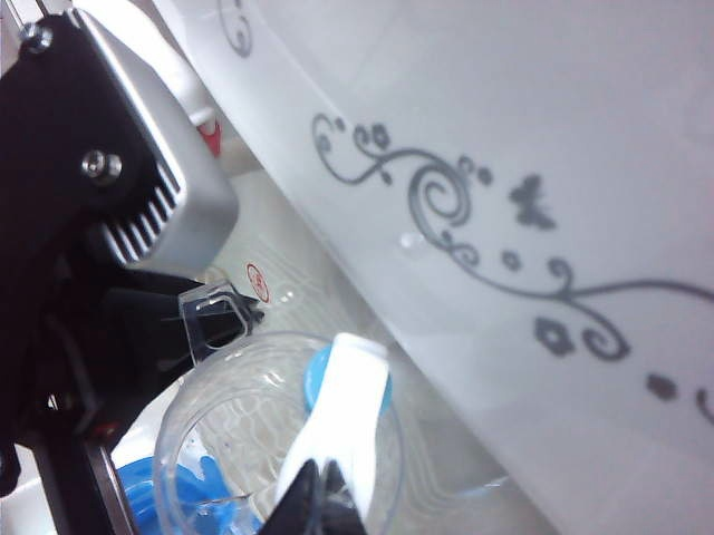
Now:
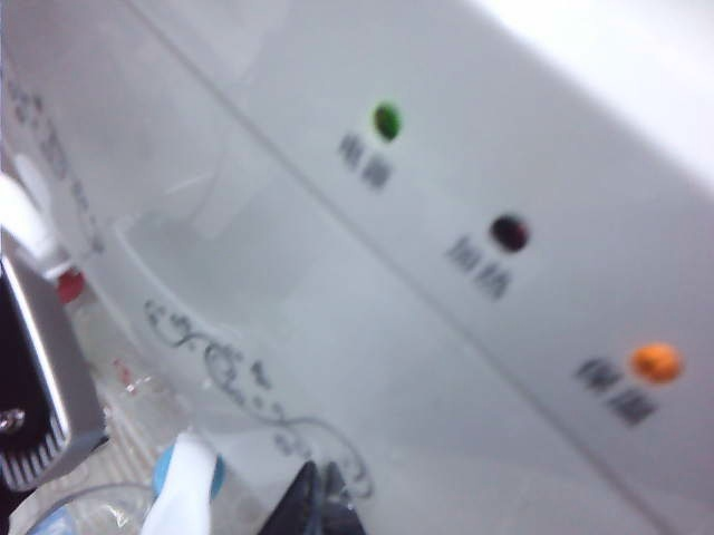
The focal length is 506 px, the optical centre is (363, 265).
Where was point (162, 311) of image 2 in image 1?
[340, 125]
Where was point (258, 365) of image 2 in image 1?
[530, 185]
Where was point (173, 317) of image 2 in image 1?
[358, 130]
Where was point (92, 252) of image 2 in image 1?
[237, 60]
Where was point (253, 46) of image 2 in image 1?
out of view
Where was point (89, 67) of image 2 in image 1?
out of view
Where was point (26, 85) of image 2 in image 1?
out of view
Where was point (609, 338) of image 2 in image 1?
out of view
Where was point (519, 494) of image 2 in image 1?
out of view
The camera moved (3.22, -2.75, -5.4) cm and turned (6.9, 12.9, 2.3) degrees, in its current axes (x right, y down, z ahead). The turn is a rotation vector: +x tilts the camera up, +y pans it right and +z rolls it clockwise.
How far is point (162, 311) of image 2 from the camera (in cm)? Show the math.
Same point in image 1: (340, 125)
Lens distortion: small
With the camera's turn undone = (340, 125) rotated by (-6.9, -12.9, -2.3) degrees = (220, 188)
Shift in y = 188 - 311 = -123 px
Pixels from centre = 188 - 265 = -77 px
Depth = (focal length * move down - pixels from centre * move ahead) / shift = (506 * (-2.75) - (-77) * (-5.4)) / (-123) = (-1391.5 - 415.8) / (-123) = -1807.3 / (-123) = 14.7 cm
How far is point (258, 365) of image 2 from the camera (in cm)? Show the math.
Same point in image 1: (530, 185)
Lens distortion: small
With the camera's turn undone = (530, 185) rotated by (-6.9, -12.9, -2.3) degrees = (407, 245)
Shift in x = 407 - 258 = 149 px
Pixels from centre = 407 - 363 = 44 px
Depth = (focal length * move right - pixels from centre * move ahead) / shift = (506 * 3.22 - 44 * (-5.4)) / 149 = (1629.32 - (-237.6)) / 149 = 1866.92 / 149 = 12.5 cm
